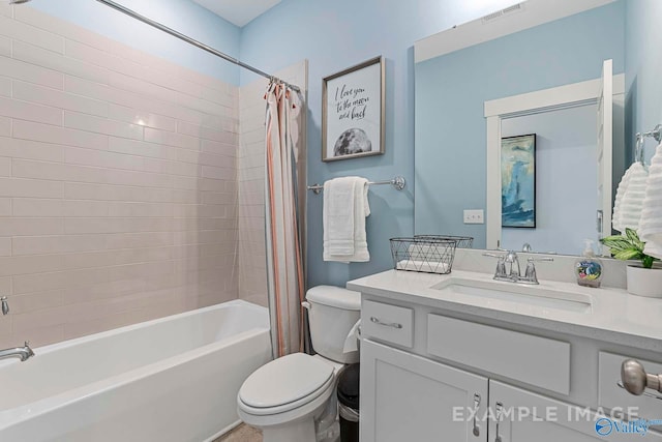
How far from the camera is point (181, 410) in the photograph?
144cm

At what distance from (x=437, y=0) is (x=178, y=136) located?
1.79m

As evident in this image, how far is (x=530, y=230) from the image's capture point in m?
1.28

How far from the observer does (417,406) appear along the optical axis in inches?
39.0

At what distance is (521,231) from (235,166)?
2.06m

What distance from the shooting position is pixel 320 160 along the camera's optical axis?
203 cm

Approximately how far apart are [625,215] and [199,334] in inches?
94.3

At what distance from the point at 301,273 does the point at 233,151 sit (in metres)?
1.21

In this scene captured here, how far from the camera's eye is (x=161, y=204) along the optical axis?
6.89 ft

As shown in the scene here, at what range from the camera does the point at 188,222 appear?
7.35ft

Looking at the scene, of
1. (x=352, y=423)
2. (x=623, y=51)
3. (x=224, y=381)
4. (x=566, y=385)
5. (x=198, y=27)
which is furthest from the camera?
(x=198, y=27)

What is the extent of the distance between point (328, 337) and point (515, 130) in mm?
1315

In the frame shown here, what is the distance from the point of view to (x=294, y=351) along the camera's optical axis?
74.4 inches

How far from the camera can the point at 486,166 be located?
1.37 metres

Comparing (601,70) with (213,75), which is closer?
(601,70)

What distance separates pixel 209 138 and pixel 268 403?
74.5 inches

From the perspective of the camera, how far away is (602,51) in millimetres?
1138

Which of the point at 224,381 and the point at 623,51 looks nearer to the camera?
the point at 623,51

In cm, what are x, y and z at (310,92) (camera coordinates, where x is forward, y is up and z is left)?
(207, 86, 13)

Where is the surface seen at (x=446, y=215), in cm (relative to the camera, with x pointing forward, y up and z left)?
(150, 2, -56)

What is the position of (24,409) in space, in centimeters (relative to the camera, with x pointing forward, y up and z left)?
(108, -66, 107)

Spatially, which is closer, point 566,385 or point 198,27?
point 566,385

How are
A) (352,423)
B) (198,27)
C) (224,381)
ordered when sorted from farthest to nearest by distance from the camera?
(198,27) → (224,381) → (352,423)
